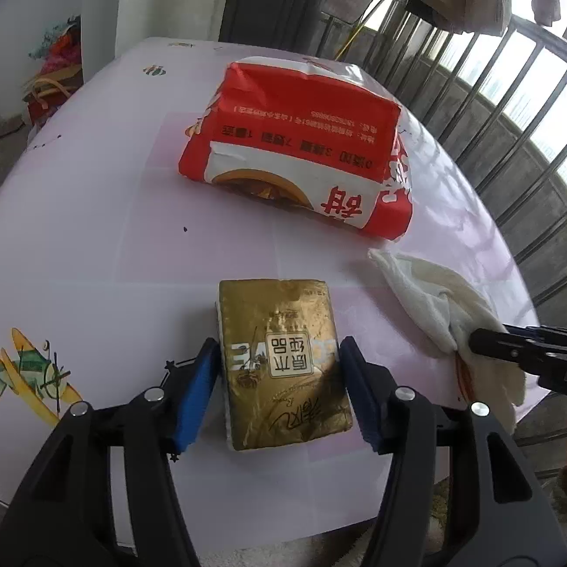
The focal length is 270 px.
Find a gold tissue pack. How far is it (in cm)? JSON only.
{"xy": [283, 357], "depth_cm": 10.5}
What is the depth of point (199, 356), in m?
0.10
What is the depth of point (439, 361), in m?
0.16
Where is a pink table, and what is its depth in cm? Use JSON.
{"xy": [104, 244], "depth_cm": 13.8}
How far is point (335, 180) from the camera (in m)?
0.15
